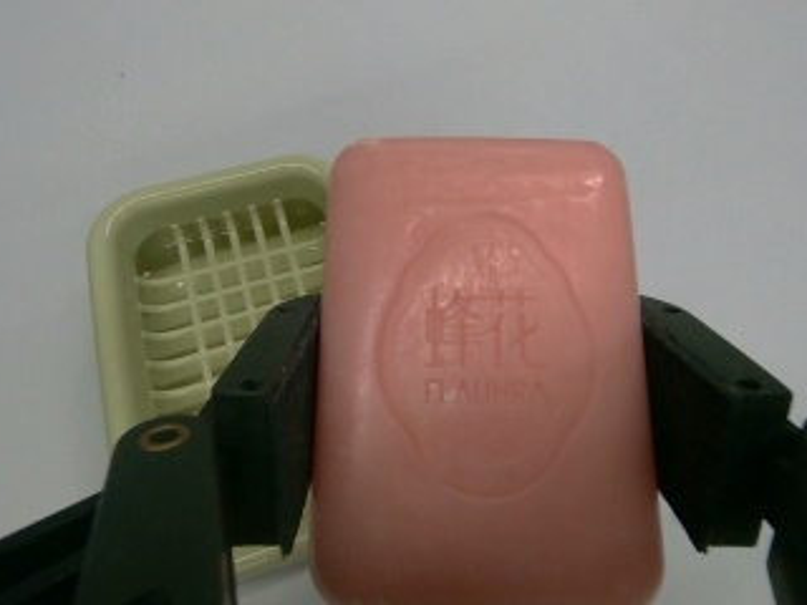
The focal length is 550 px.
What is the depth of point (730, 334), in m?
0.203
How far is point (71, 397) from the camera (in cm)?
18.0
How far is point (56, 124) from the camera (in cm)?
22.1
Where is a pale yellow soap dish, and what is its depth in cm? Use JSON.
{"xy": [208, 243], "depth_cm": 18.8}
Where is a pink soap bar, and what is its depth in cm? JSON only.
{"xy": [485, 497], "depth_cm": 7.6}
